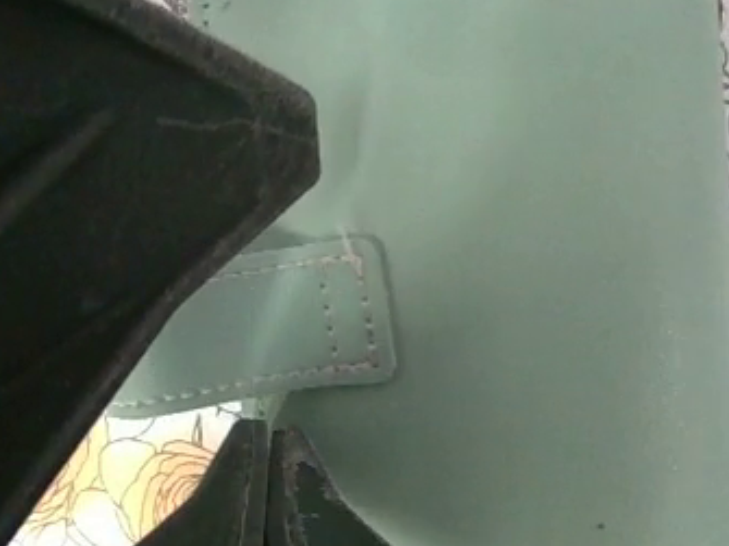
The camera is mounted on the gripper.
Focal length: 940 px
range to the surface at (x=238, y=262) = 5 inches
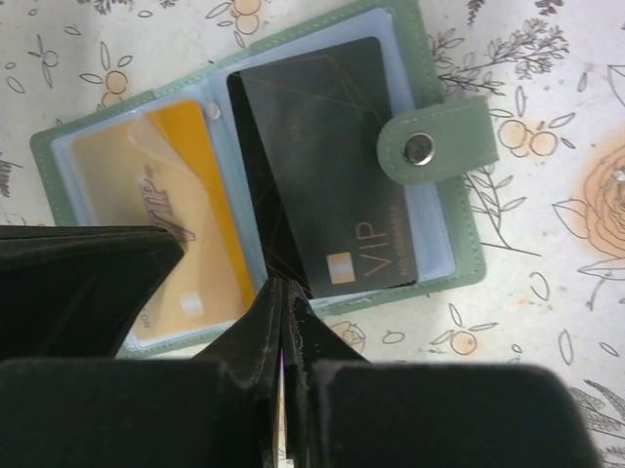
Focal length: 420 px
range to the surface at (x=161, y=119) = 6 inches
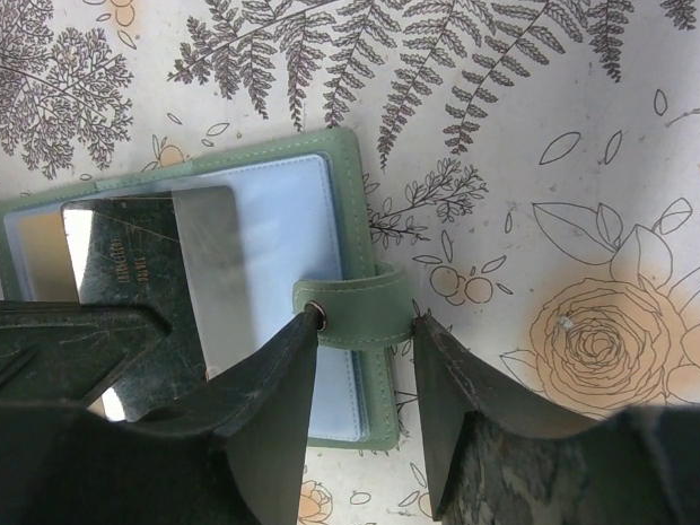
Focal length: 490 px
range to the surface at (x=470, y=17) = 5 inches
